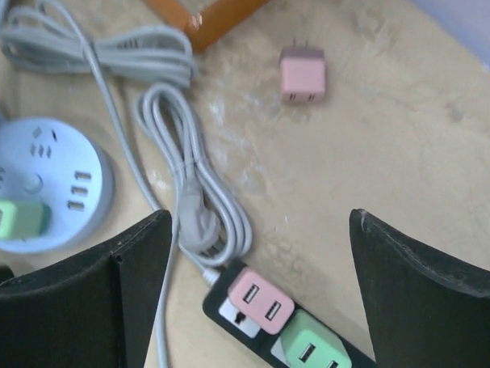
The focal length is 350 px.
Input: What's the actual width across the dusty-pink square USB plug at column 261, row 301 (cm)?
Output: 2.6 centimetres or so.
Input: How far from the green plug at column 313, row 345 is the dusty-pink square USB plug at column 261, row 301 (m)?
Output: About 0.043 metres apart.
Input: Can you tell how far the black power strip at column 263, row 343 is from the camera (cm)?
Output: Estimated at 26.4 centimetres.
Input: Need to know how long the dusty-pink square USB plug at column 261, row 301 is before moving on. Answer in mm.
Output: I'd say 43 millimetres.
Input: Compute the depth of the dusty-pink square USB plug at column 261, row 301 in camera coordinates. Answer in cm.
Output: 22.7 centimetres from the camera.
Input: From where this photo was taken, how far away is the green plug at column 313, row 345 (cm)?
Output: The camera is 22.2 centimetres from the green plug at column 313, row 345.
